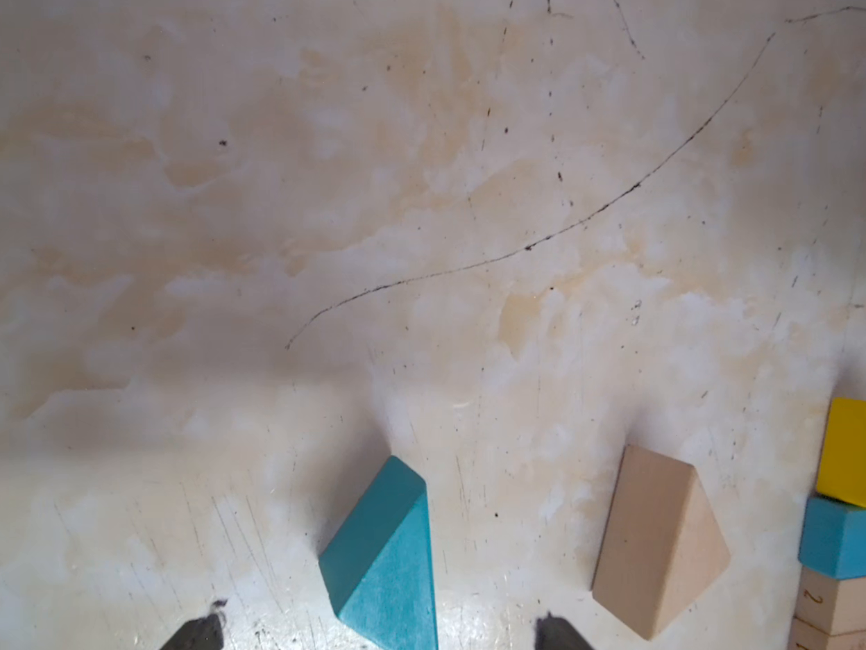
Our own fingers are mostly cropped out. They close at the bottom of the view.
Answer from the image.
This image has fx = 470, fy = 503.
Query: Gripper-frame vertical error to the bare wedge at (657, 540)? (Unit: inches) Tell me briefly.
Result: It's 1.1 inches down.
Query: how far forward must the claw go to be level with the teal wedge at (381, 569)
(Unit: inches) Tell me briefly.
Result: Still 1.1 inches.
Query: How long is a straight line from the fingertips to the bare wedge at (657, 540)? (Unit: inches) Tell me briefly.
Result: 4.6 inches, roughly.
